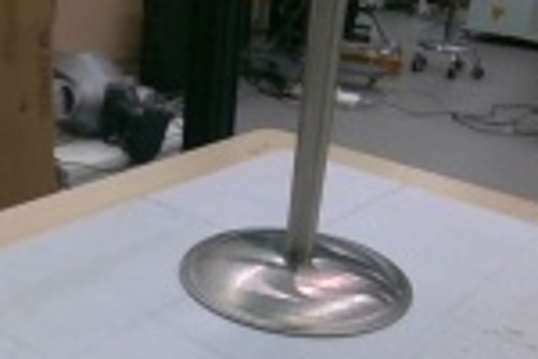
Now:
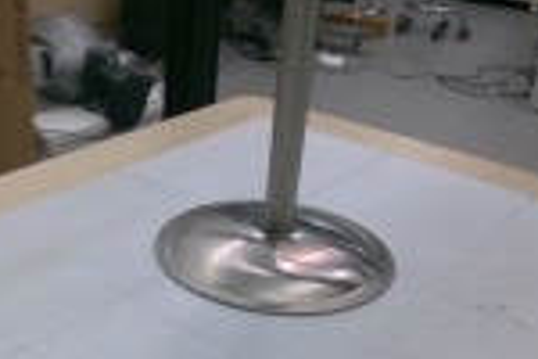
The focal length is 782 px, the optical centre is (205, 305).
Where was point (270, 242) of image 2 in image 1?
[291, 267]
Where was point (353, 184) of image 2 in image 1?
[371, 214]
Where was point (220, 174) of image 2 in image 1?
[241, 202]
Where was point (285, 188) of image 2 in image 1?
[306, 215]
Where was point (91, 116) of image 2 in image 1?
[110, 149]
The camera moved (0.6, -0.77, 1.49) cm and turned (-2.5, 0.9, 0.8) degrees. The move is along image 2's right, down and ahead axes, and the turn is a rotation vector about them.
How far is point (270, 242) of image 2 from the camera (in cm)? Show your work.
In image 1: (291, 267)
Lens distortion: small
Corrected for the turn = (291, 267) rotated by (2.5, -0.9, -0.8) degrees = (278, 232)
Shift in y = 232 - 242 = -10 px
Pixels from centre = 232 - 305 = -73 px
Depth = (focal length · move down - pixels from centre · move ahead) / shift = (782 · (-0.77) - (-73) · 1.49) / (-10) = (-602.14 - (-108.77)) / (-10) = -493.37 / (-10) = 49.3 cm
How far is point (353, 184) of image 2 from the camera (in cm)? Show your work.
In image 1: (371, 214)
Lens distortion: small
Corrected for the turn = (371, 214) rotated by (2.5, -0.9, -0.8) degrees = (358, 177)
Shift in y = 177 - 184 = -7 px, too small to triangulate
Estimated depth ≈ 61.7 cm
